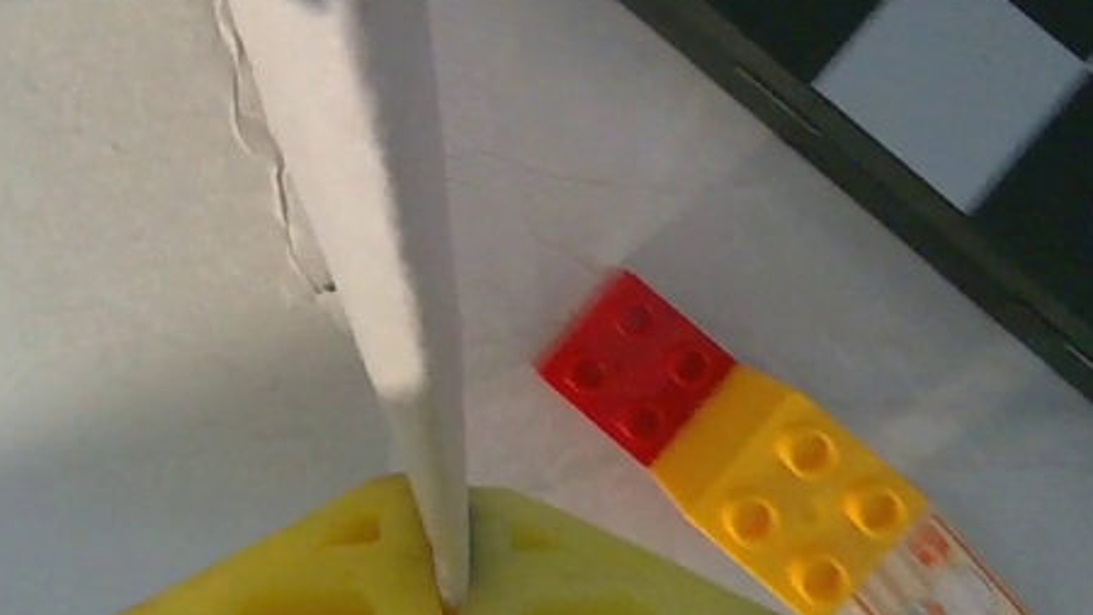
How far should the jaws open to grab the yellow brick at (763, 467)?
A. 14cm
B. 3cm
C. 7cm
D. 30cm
B. 3cm
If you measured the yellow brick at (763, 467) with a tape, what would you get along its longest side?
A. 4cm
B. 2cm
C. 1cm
A. 4cm
